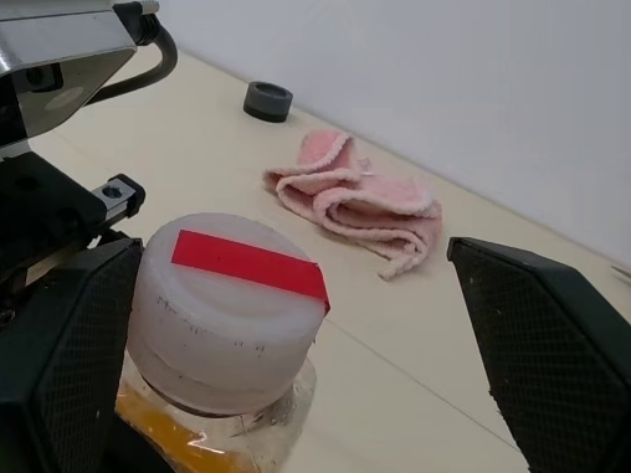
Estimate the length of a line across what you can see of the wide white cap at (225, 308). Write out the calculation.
Actual size ≈ 4.2 cm
Endpoints: (192, 409), (255, 222)
Size in pixels = √((255 - 192)² + (409 - 222)²) = 197 px
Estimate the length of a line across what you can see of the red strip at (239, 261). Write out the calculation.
Actual size ≈ 3.4 cm
Endpoints: (176, 241), (325, 290)
Size in pixels = √((325 - 176)² + (290 - 241)²) = 157 px
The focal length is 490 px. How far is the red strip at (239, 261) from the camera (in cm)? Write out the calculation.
Distance = focal length × actual size / size in pixels = 490 × 3.4 / 157 = 10.6 cm
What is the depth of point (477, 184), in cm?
63.6
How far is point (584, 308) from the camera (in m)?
0.07
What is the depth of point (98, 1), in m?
0.10
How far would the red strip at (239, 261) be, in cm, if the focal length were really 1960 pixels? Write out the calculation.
Distance = focal length × actual size / size in pixels = 1960 × 3.4 / 157 = 42.4 cm
